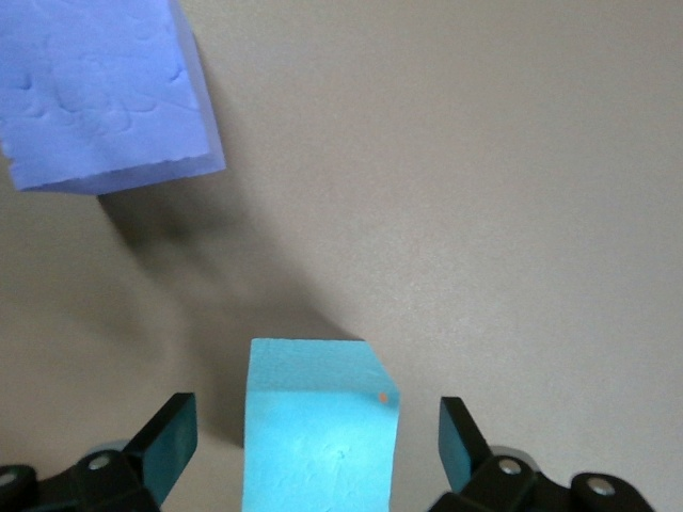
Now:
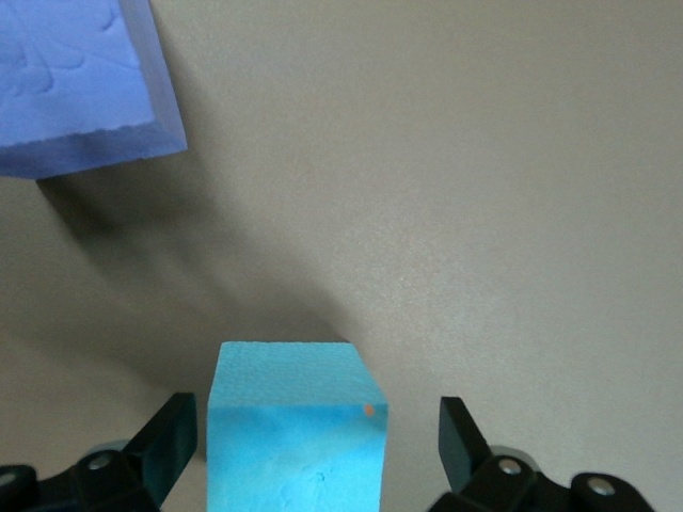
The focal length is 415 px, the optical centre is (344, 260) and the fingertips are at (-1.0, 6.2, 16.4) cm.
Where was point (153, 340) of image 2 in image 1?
[192, 335]
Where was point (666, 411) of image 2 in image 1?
[660, 410]
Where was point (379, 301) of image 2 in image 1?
[391, 304]
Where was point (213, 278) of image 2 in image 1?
[245, 282]
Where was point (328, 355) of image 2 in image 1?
[346, 352]
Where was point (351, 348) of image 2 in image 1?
[366, 345]
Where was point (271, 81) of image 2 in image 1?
[299, 109]
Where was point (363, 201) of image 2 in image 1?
[378, 214]
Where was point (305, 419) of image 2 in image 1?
[327, 405]
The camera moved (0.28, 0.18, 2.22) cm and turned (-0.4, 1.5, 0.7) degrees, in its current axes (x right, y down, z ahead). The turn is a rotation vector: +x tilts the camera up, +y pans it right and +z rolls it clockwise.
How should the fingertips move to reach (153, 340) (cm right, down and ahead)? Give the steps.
In image 1: (192, 335)
Lens distortion: small
Without the rotation = (192, 335) rotated by (0.4, -1.5, -0.7) degrees = (181, 335)
Parallax in x = 181 - 153 = 28 px
Pixels from centre = 181 - 344 = -163 px
Depth = (focal length * move right - pixels from centre * move ahead) / parallax = (415 * 0.28 - (-163) * 2.22) / 28 = (116.2 - (-361.86)) / 28 = 478.06 / 28 = 17.1 cm
Right of the camera = (x - centre x) * depth / focal length = (153 - 344) * 17.1 / 415 = -7.9 cm
Down from the camera = (y - centre y) * depth / focal length = (340 - 260) * 17.1 / 415 = 3.3 cm
Offset = (right, down, depth) - fingertips = (-7.9, 3.3, 17.1) - (-1.0, 6.2, 16.4) = (-6.9, -2.9, 0.7) cm
Between the fingers? no
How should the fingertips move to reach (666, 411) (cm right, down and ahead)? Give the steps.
In image 1: (660, 410)
Lens distortion: small
Without the rotation = (660, 410) rotated by (0.4, -1.5, -0.7) degrees = (644, 400)
Parallax in x = 644 - 666 = -22 px
Pixels from centre = 644 - 344 = 300 px
Depth = (focal length * move right - pixels from centre * move ahead) / parallax = (415 * 0.28 - 300 * 2.22) / (-22) = (116.2 - 666) / (-22) = -549.8 / (-22) = 25.0 cm
Right of the camera ≈ 19.6 cm
Down from the camera ≈ 9.2 cm
Offset = (right, down, depth) - fingertips = (19.6, 9.2, 25.0) - (-1.0, 6.2, 16.4) = (20.6, 3.0, 8.6) cm
Between the fingers? no
